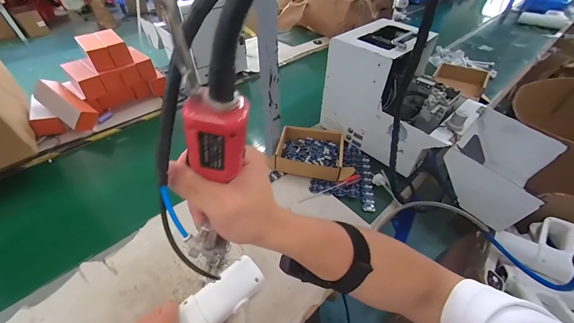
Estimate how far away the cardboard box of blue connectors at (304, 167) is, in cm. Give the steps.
Endpoints: (266, 157), (355, 170)
Real size ≈ 24.1 cm
Size in pixels = √((355 − 266)² + (170 − 157)²) = 90 px
Focal length ≈ 260 px
Depth = focal length × real size ÷ size in pixels = 260 × 24.1 ÷ 90 = 69.6 cm
